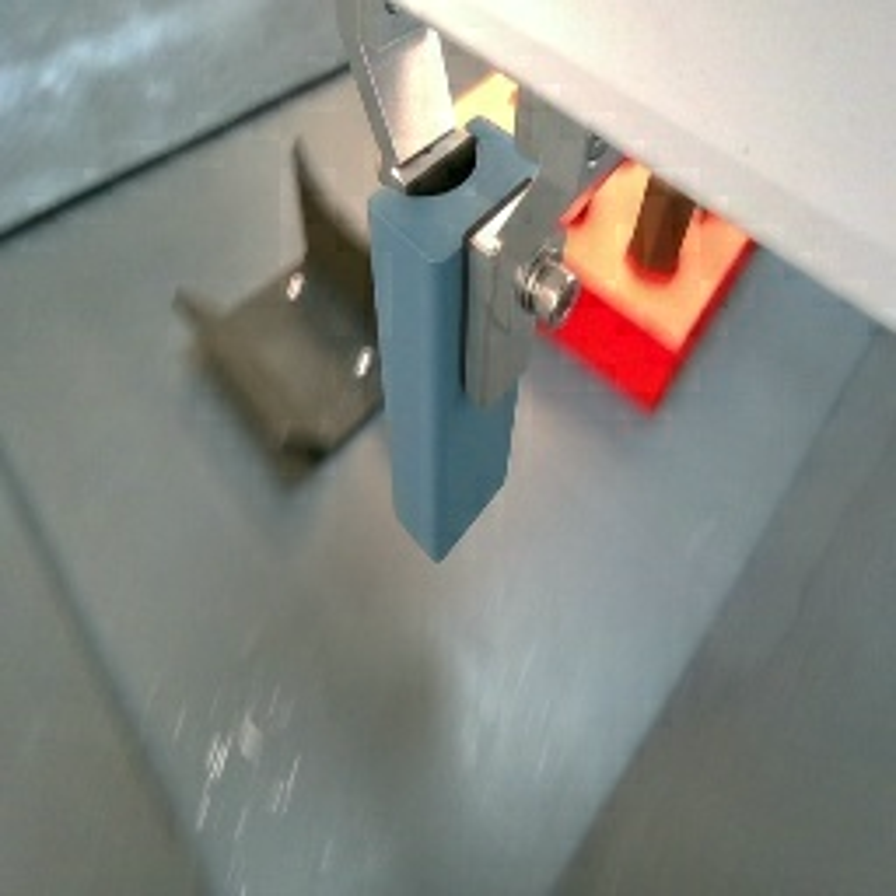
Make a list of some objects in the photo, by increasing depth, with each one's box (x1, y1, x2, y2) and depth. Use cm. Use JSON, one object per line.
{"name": "red plastic block", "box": [550, 161, 752, 410], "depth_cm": 33.8}
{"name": "black metal bracket", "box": [175, 147, 382, 480], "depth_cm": 36.4}

